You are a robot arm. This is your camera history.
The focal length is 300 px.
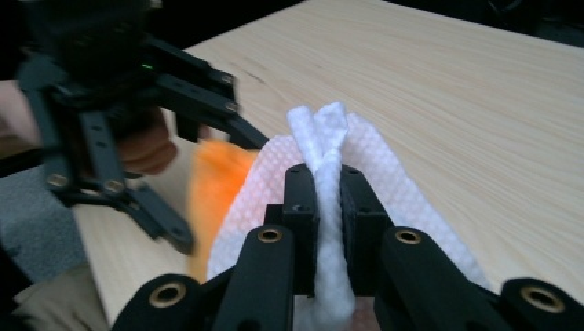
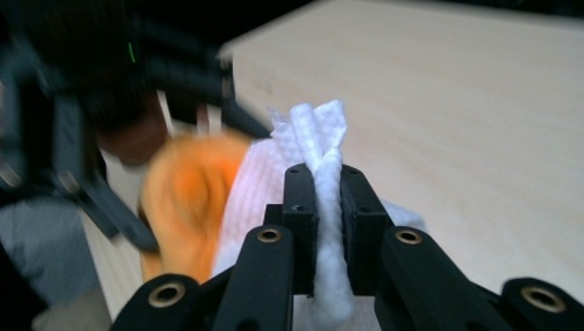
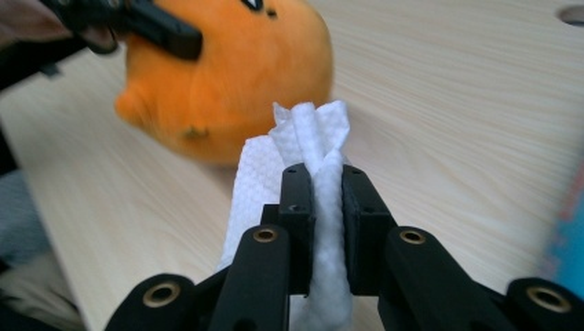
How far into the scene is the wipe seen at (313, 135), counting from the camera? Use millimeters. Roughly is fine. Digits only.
117
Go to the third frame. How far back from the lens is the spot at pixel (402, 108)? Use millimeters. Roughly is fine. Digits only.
273
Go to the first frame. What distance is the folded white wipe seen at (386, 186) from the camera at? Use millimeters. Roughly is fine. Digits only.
116
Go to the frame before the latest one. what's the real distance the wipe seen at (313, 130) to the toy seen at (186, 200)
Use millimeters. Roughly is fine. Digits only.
59
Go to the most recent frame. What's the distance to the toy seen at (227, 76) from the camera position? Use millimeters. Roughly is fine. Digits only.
175
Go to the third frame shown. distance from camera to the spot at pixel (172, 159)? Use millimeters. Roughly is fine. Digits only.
284
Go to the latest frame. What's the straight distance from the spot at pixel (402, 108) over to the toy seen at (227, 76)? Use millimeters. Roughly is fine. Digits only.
170
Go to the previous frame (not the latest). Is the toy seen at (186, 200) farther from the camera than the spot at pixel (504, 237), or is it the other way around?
spot at pixel (504, 237)
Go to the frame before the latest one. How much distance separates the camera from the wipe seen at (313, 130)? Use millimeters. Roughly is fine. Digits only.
127
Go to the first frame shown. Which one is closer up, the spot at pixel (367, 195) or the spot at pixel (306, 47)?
spot at pixel (367, 195)
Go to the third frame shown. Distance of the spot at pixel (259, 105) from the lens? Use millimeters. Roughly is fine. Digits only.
183
